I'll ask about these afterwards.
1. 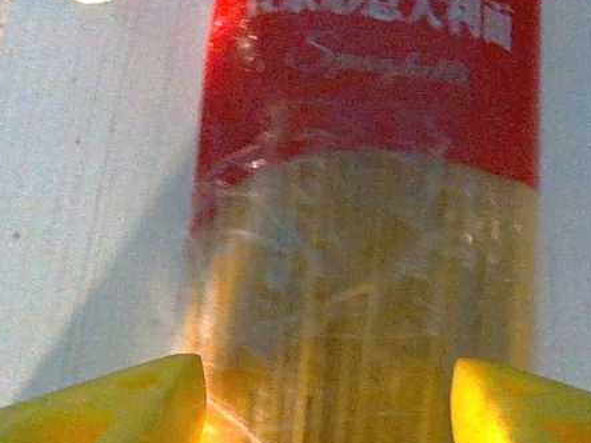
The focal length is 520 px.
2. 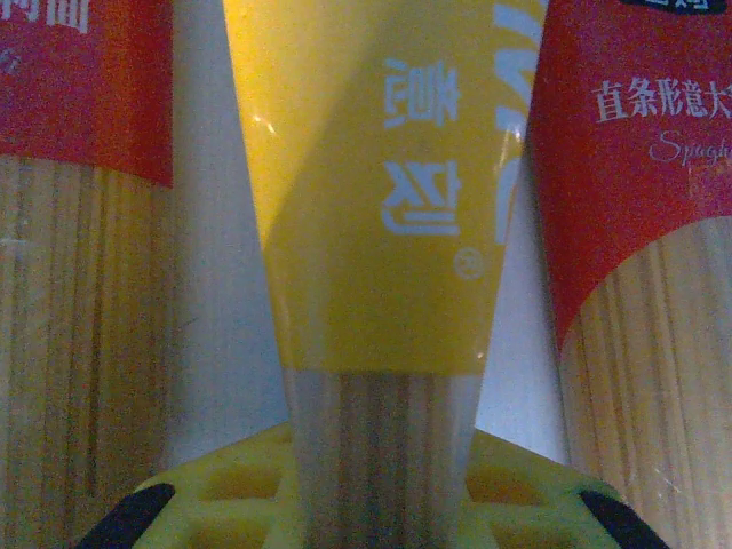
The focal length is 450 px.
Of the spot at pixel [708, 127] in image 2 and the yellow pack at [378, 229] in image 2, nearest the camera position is the yellow pack at [378, 229] in image 2.
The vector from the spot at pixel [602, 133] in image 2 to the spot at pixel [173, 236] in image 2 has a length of 12 cm.
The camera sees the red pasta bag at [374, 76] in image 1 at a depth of 11 cm.
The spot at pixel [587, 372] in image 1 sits 13 cm from the camera.
